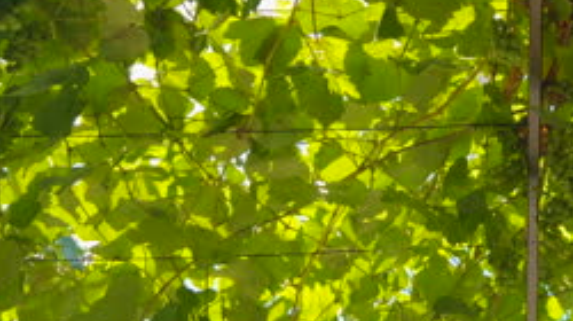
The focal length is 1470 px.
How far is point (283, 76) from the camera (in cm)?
248.3
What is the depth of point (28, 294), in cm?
285.5
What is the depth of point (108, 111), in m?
2.54
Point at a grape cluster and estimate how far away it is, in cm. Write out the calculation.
Pixel: (562, 175)
Opposite edges: (560, 223), (564, 129)
Size in the image = √((564 − 560)² + (223 − 129)²) = 94 px
Real size ≈ 15.6 cm
Depth = focal length × real size ÷ size in the image = 1470 × 15.6 ÷ 94 = 244.0 cm
